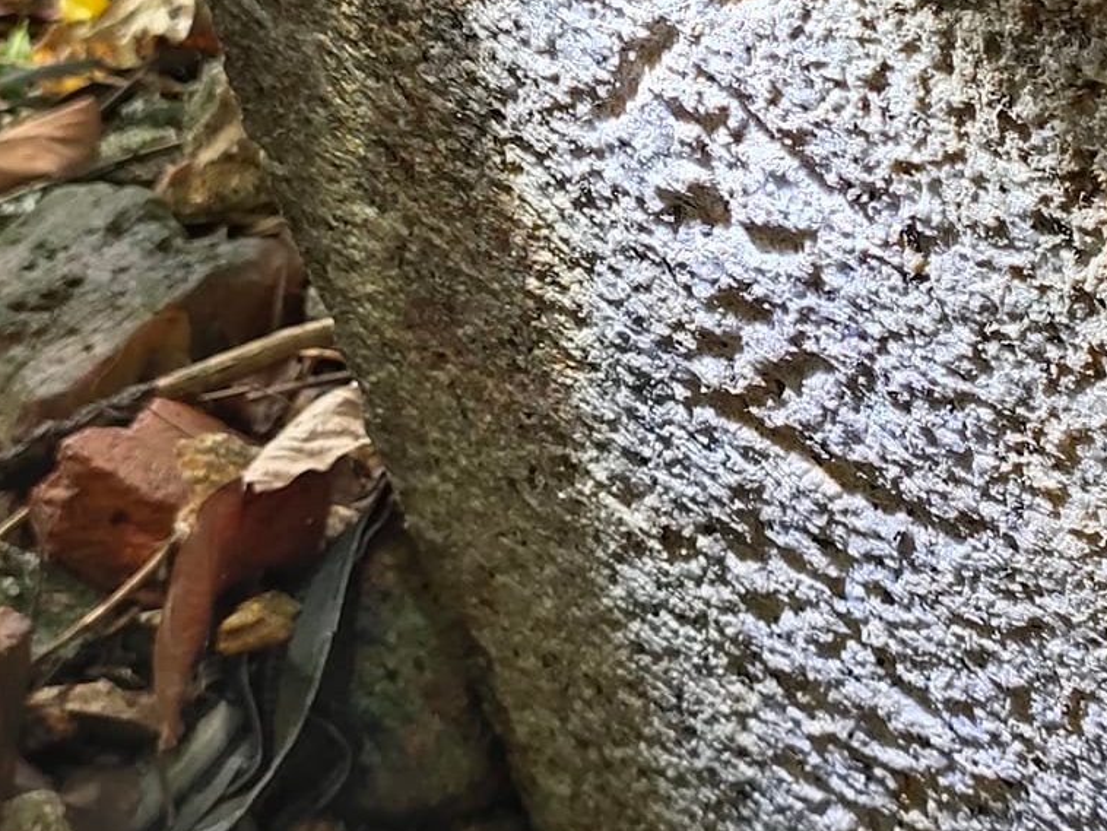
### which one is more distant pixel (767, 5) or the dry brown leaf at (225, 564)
It would be the dry brown leaf at (225, 564).

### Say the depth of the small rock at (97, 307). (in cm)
Around 93.8 cm.

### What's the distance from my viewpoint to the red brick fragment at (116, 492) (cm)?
I'd estimate 88.2 cm.

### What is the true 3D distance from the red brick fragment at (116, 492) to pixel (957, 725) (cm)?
roughly 32.2 cm

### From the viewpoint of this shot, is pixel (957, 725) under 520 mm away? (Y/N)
N

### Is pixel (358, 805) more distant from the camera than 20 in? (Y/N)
Y

